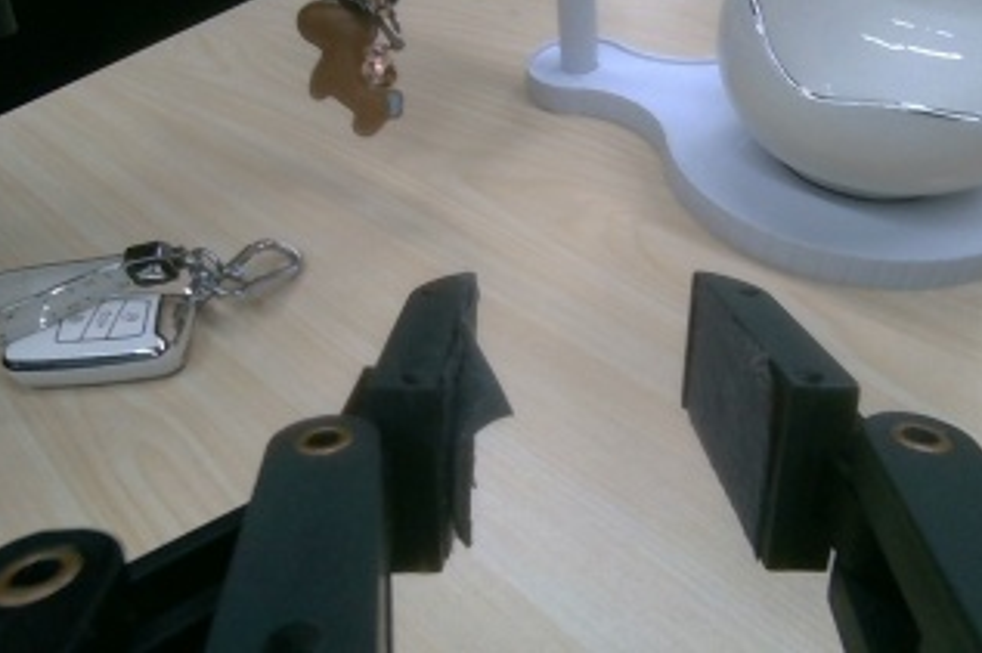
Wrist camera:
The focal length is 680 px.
1. camera to the fob distance pls
24 centimetres.
2. Can you estimate how long the fob is?
Probably 7 centimetres.
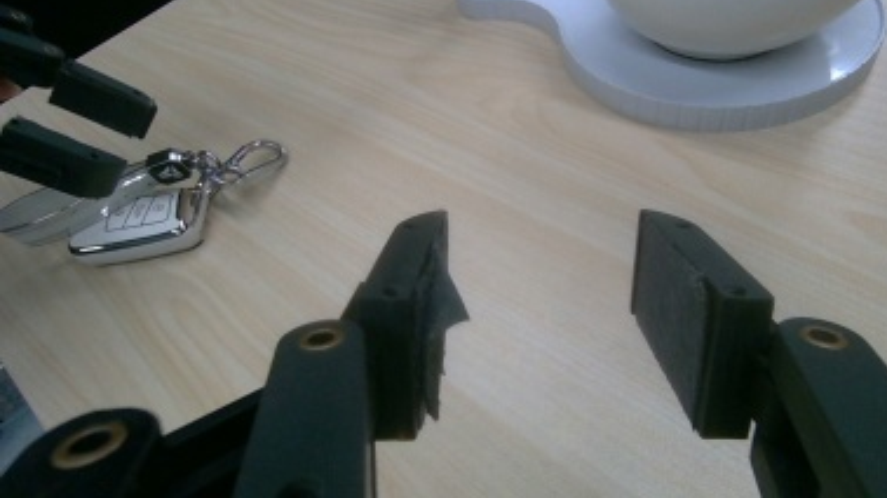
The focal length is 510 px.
3. camera to the fob at pixel (x=153, y=229) distance pls
25 centimetres.
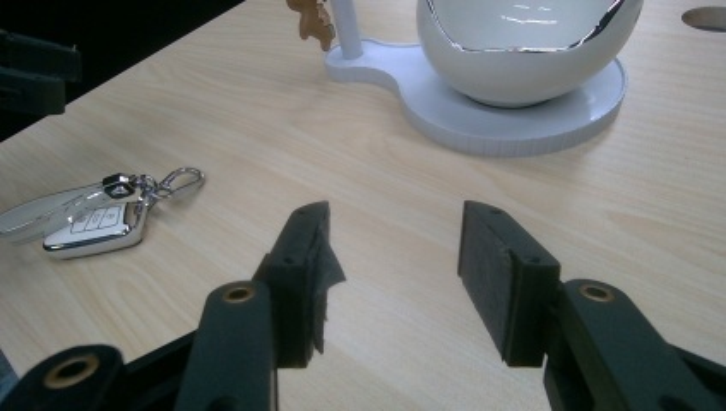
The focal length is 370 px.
4. camera to the fob distance pls
25 centimetres.
